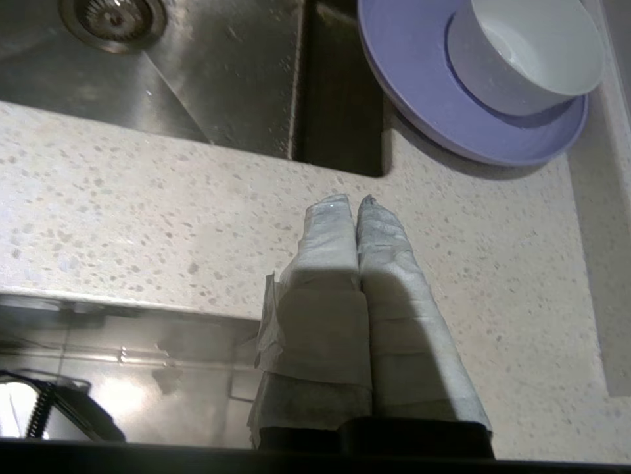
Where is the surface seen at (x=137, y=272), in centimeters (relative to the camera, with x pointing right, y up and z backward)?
(-8.8, -1.8, -20.6)

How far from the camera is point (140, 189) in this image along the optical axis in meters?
0.220

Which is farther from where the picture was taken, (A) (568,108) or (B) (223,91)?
(B) (223,91)

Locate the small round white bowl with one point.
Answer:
(526,52)

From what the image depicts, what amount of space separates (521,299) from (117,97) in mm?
458

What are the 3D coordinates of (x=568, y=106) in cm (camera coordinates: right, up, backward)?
(19.6, 10.1, -32.9)

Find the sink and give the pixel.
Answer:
(216, 60)

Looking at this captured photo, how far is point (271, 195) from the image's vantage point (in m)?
0.242

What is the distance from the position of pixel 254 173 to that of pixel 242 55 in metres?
0.366

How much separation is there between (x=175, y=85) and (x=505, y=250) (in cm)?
41.3

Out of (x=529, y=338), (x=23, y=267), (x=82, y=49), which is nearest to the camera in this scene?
(x=23, y=267)

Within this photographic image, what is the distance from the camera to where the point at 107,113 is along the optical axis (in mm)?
468

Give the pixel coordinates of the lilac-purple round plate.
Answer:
(415, 85)

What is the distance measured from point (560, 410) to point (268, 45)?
51.7 centimetres

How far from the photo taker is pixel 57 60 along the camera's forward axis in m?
0.472

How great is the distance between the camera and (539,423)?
0.826ft

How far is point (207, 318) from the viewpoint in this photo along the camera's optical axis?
21.9 cm

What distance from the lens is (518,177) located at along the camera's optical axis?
0.315 m

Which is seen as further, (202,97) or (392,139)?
(202,97)

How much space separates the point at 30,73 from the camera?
458 mm
